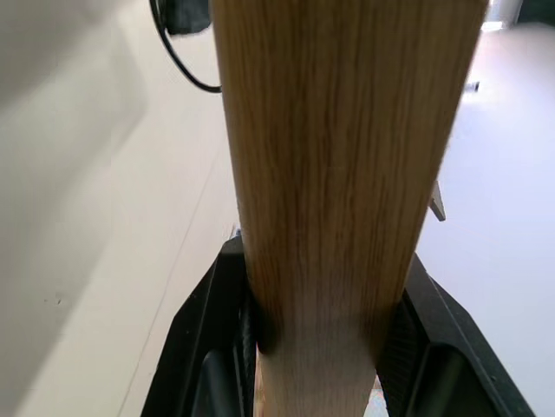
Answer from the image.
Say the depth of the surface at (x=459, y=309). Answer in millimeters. 64 mm
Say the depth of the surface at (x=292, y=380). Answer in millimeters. 80 mm
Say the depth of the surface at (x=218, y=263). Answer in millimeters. 74 mm
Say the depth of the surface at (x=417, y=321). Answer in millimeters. 60 mm
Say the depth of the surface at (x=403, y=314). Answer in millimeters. 64 mm
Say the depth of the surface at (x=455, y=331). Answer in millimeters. 59 mm
